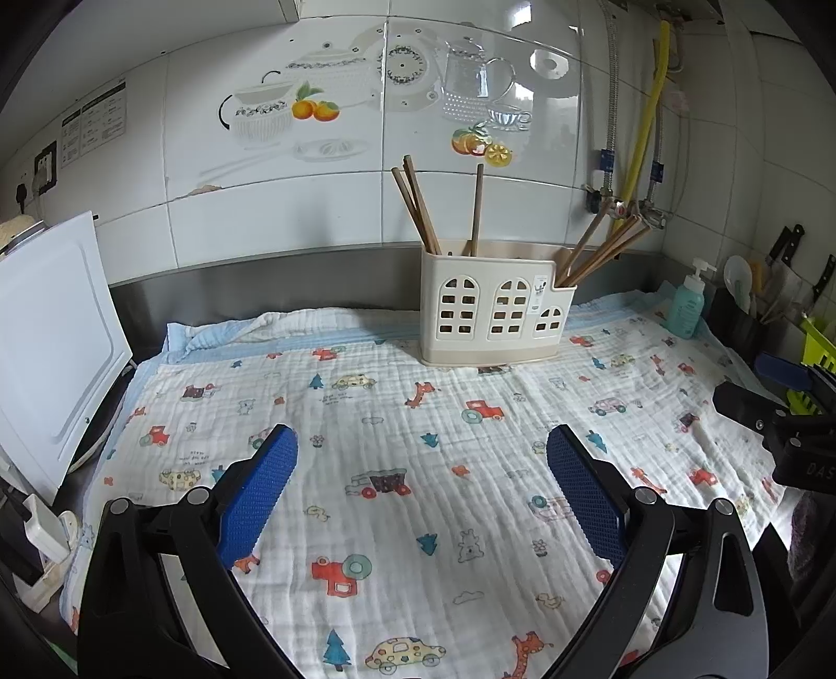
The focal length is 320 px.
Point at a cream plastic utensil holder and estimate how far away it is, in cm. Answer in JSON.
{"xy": [495, 307], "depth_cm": 36.1}
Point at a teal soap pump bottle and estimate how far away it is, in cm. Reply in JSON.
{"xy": [683, 317], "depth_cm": 47.6}
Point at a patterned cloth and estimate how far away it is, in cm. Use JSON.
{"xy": [422, 538], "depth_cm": 21.1}
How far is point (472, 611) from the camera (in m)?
0.159
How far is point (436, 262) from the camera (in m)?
0.328
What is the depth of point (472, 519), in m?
0.226
